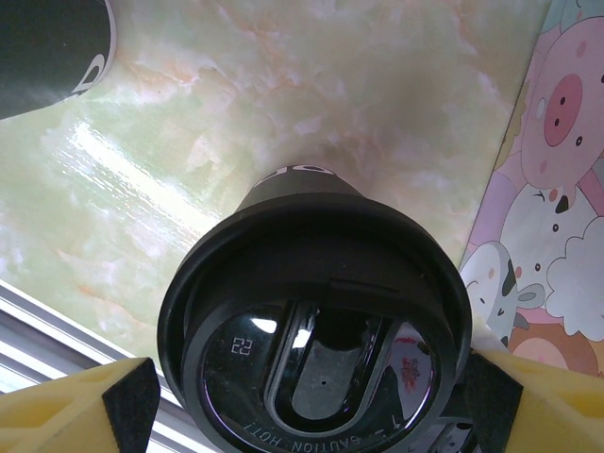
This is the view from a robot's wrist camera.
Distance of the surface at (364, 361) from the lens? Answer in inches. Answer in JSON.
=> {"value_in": 3.5}
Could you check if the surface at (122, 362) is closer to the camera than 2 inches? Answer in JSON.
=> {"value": false}
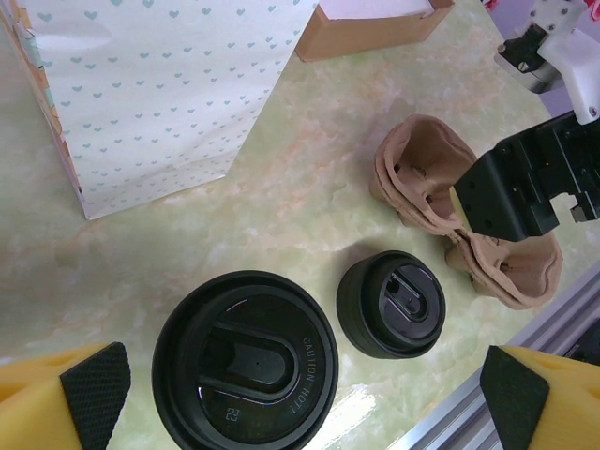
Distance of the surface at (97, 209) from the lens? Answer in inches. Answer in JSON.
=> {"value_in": 9.9}
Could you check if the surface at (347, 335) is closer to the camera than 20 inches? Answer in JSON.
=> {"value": true}
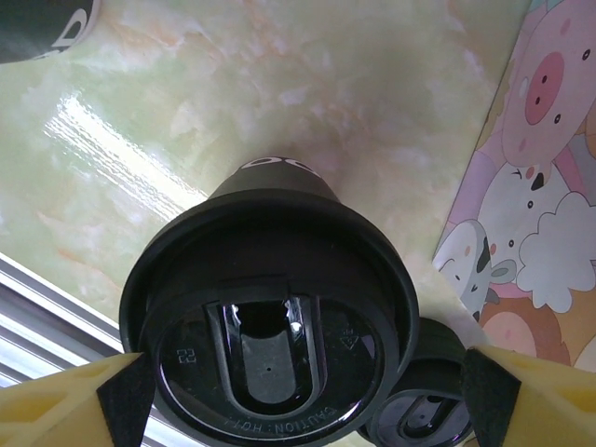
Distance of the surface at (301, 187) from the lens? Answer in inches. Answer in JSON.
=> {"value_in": 5.1}
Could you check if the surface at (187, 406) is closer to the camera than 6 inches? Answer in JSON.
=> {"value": true}
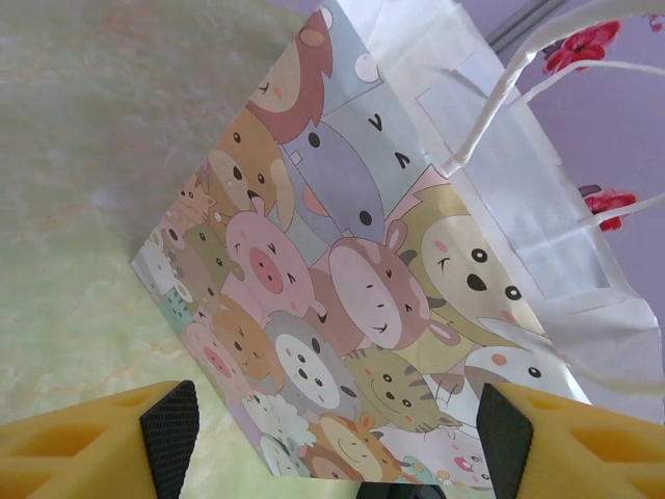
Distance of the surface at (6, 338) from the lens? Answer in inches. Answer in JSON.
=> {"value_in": 10.3}
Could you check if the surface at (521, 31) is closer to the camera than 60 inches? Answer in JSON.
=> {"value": true}
